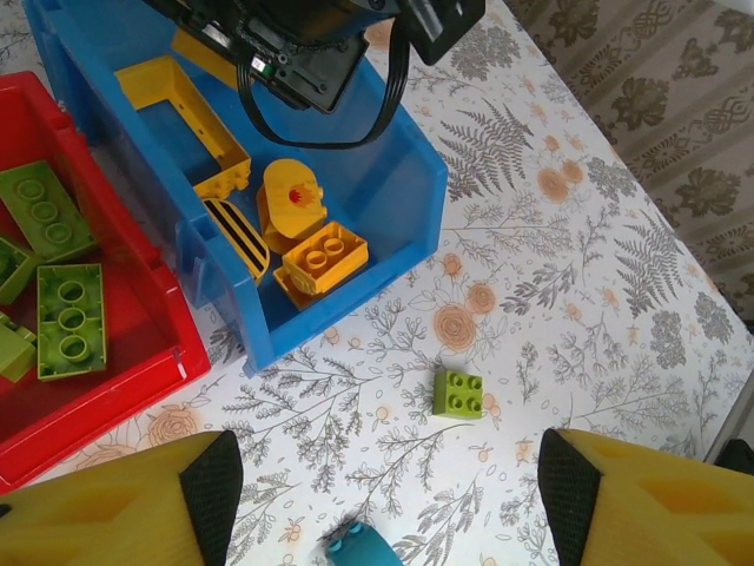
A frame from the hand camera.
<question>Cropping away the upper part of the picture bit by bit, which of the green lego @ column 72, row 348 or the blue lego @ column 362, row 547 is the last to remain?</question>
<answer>the blue lego</answer>
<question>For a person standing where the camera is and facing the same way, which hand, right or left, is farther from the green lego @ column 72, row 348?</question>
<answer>right</answer>
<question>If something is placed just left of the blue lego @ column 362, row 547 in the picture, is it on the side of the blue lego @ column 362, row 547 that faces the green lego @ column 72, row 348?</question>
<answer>yes</answer>
